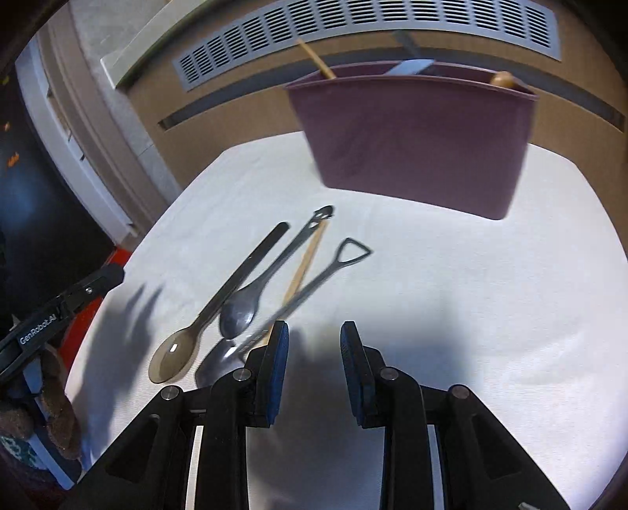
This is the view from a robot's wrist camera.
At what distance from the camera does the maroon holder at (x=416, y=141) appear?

5.4 inches

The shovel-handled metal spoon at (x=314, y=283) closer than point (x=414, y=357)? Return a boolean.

false

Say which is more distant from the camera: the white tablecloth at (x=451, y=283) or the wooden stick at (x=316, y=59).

the wooden stick

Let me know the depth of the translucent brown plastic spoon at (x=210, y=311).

6.6 inches

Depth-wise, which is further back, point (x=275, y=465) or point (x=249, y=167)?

point (x=249, y=167)

